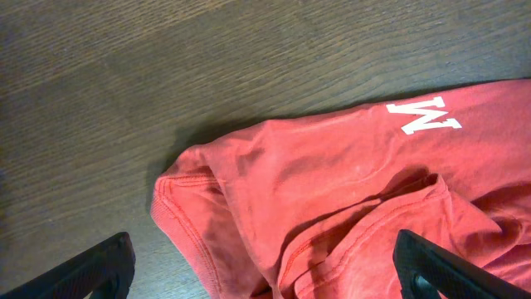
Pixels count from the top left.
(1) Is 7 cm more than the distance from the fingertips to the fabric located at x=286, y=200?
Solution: Nope.
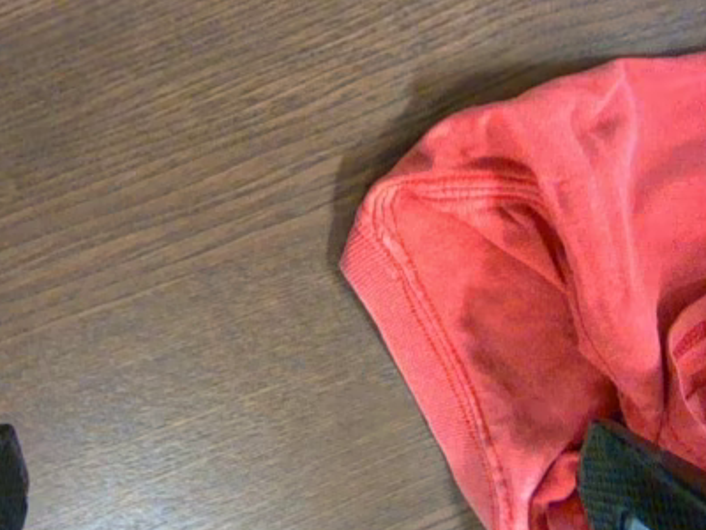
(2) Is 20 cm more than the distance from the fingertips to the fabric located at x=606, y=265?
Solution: Yep.
